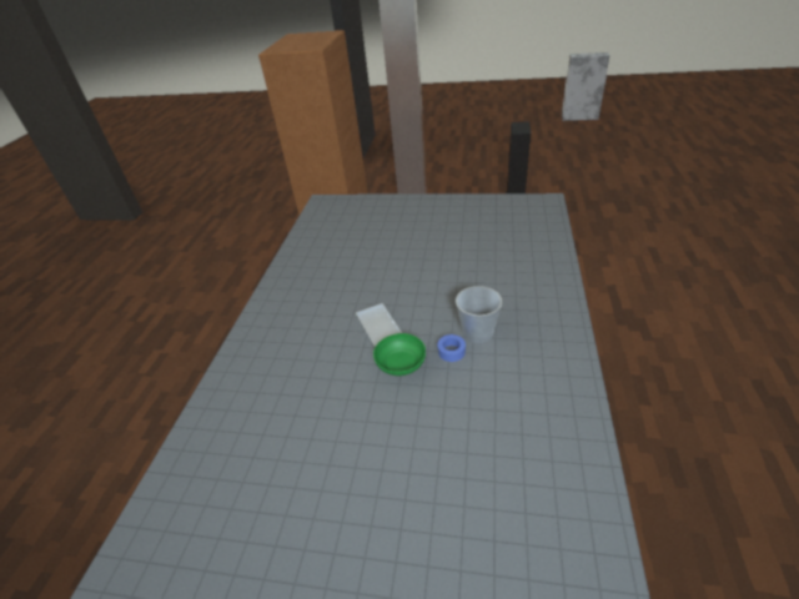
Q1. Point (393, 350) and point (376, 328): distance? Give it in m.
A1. 0.076 m

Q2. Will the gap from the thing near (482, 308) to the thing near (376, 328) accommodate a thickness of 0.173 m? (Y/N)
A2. N

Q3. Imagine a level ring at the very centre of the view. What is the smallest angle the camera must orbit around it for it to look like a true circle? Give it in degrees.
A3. 50°

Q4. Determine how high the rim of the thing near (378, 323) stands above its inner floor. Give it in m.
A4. 0.008 m

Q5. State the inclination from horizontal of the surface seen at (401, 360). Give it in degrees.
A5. 0°

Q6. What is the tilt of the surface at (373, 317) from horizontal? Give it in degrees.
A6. 1°

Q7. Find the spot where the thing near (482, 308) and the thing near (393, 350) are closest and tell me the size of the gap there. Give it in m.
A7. 0.082 m

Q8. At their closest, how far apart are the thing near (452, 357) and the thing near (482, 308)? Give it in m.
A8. 0.013 m

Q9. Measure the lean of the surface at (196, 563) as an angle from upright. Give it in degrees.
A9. 90°

